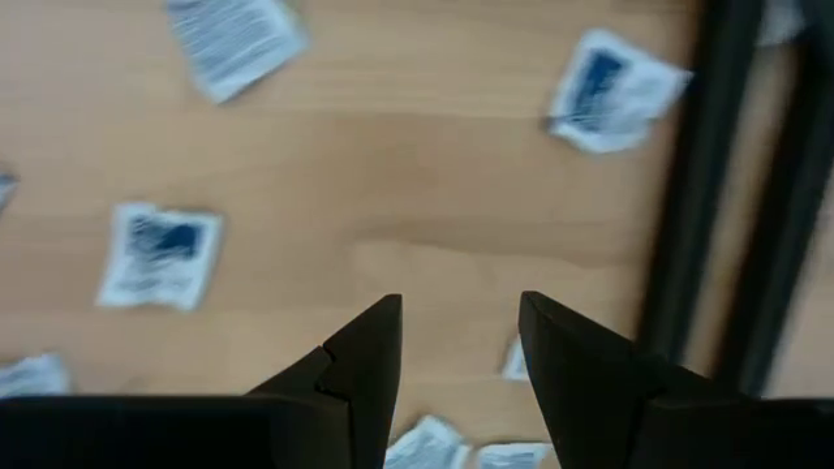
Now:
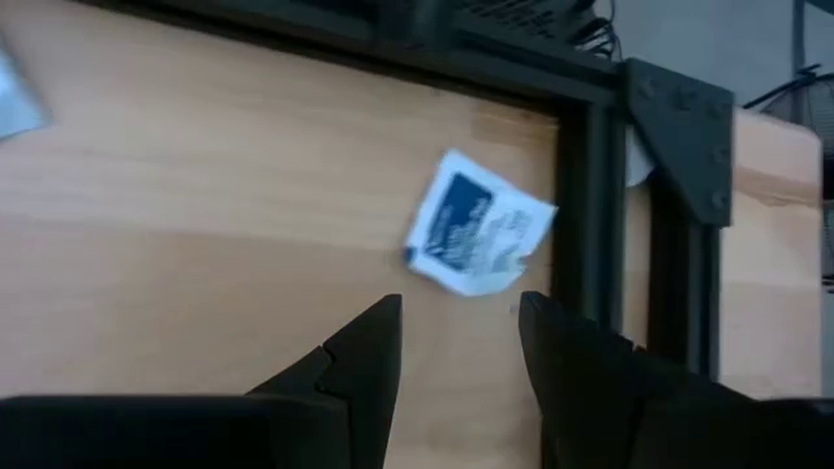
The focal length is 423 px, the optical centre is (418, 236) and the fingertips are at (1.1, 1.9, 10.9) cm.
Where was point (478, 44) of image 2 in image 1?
out of view
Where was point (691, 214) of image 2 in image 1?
[833, 67]
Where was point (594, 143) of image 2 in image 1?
[739, 6]
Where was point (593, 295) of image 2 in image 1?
[709, 148]
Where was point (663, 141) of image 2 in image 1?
out of view
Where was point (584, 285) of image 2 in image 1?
[703, 141]
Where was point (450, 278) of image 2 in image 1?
[583, 139]
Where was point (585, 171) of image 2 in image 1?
[723, 35]
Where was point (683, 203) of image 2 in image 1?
[825, 57]
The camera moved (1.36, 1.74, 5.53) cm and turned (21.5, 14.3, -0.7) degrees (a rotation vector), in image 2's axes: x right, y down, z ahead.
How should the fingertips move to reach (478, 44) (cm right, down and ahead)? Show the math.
In image 1: out of view, so can't triangulate
Depth by eye ≈ 14.7 cm
Right of the camera = (x − centre x) × depth / focal length = (478 − 418) × 14.7 / 423 = 2.1 cm
Down from the camera = (y − centre y) × depth / focal length = (44 − 236) × 14.7 / 423 = -6.7 cm
Offset = (right, down, depth) − fingertips = (2.1, -6.7, 14.7) − (1.1, 1.9, 10.9) = (1.0, -8.6, 3.8) cm
Between the fingers? no
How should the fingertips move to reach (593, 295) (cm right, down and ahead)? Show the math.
In image 1: (709, 148)
Lens distortion: small, but the parallax is too slight for a reliable depth
Depth by eye ≈ 16.0 cm
Right of the camera = (x − centre x) × depth / focal length = (593 − 418) × 16.0 / 423 = 6.6 cm
Down from the camera = (y − centre y) × depth / focal length = (295 − 236) × 16.0 / 423 = 2.2 cm
Offset = (right, down, depth) − fingertips = (6.6, 2.2, 16.0) − (1.1, 1.9, 10.9) = (5.5, 0.3, 5.1) cm
Between the fingers? no
